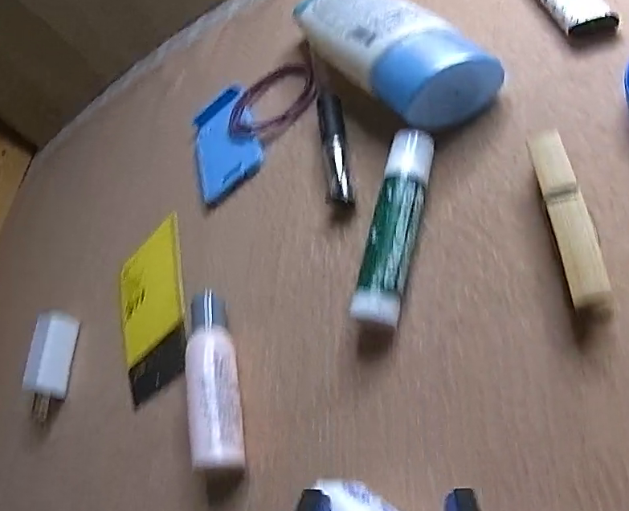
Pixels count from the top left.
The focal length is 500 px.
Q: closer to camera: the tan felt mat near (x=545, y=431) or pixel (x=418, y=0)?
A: The tan felt mat near (x=545, y=431) is closest.
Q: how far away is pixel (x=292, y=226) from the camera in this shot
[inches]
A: Maybe 8.2 in.
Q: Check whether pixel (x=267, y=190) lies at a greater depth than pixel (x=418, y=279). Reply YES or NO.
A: YES.
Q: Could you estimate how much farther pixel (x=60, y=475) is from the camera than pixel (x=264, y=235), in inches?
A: It's 1.5 in deeper.
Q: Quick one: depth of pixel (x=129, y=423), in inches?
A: About 8.8 in from the camera.
